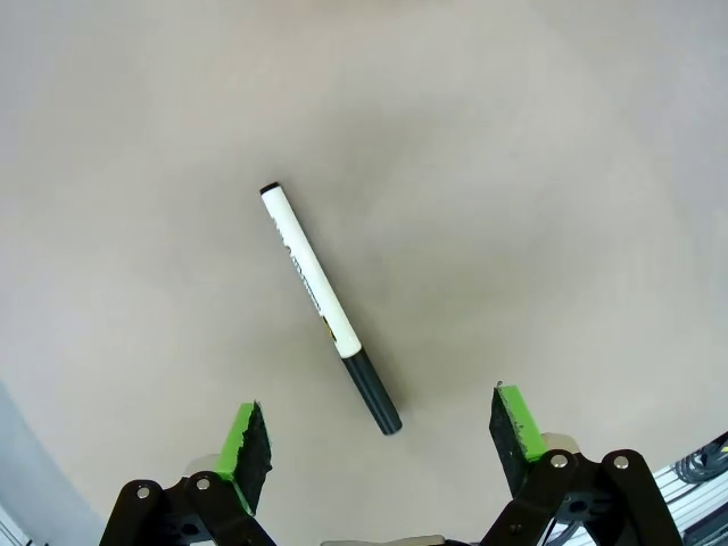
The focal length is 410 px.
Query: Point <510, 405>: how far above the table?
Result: Relative to the table, the height of point <510, 405> is 8.0 cm.
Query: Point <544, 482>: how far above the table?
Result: Point <544, 482> is 11.6 cm above the table.
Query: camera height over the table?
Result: The lens's height over the table is 18.7 cm.
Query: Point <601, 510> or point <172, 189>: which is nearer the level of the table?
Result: The one that's lower is point <172, 189>.
